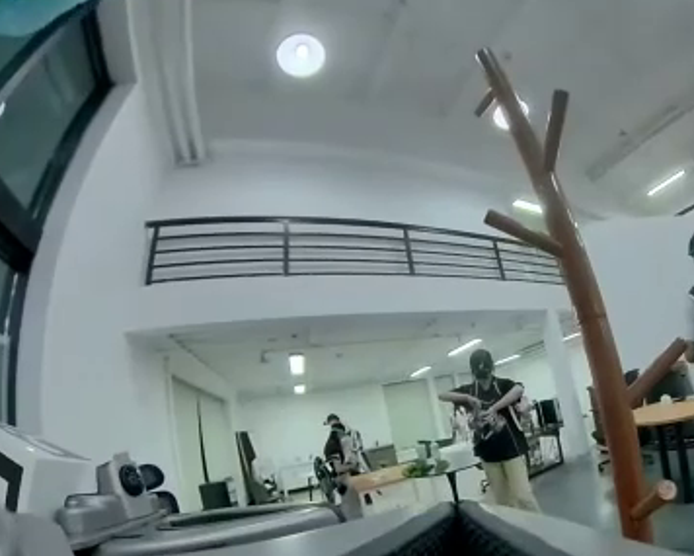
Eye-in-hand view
[request] Camera-to-point (459,252) range, in centimeters?
[reply] Around 440 cm.
[request] Find how much deeper point (462,223) is than point (681,258) in this image. [centimeters]
[reply] Around 243 cm.
[request] Tell me the distance from the viewpoint to point (461,211). [centimeters]
[reply] Around 503 cm.
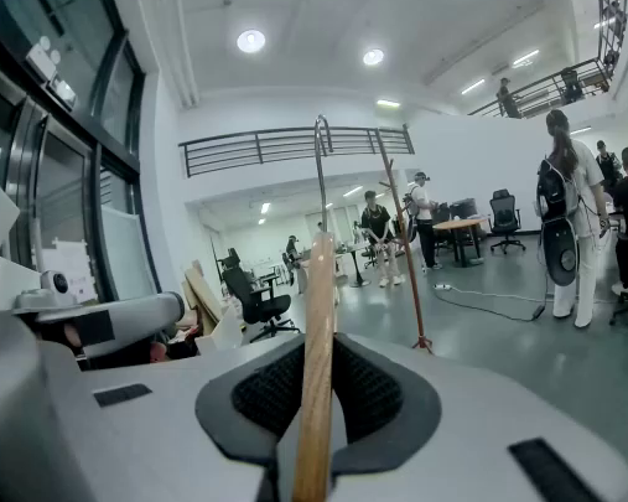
[request] Camera-to-point (239,156) range, in centimeters?
[reply] Around 377 cm.
[request] Tell me the distance from the viewpoint to point (482,197). [centimeters]
[reply] Around 358 cm.
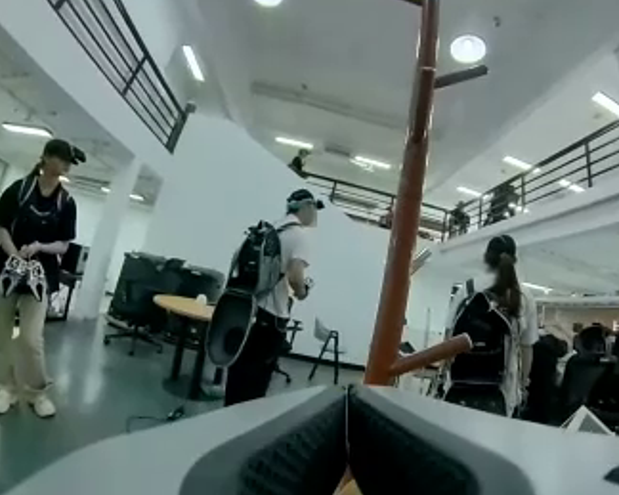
[request] Camera-to-point (192,180) range, in centimeters?
[reply] Around 498 cm.
[request] Tell me the distance from the viewpoint to point (136,427). [centimeters]
[reply] Around 155 cm.
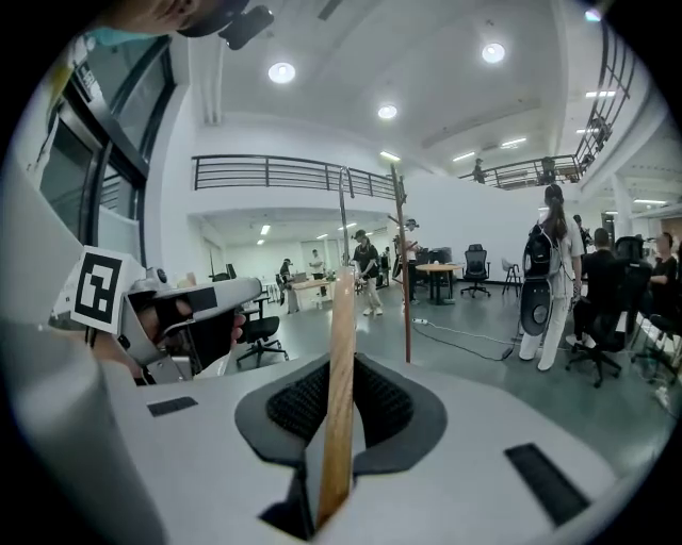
[request] Camera-to-point (410,145) range, in centimeters?
[reply] Around 578 cm.
[request] Tell me the distance from the viewpoint to point (463,167). [centimeters]
[reply] Around 671 cm.
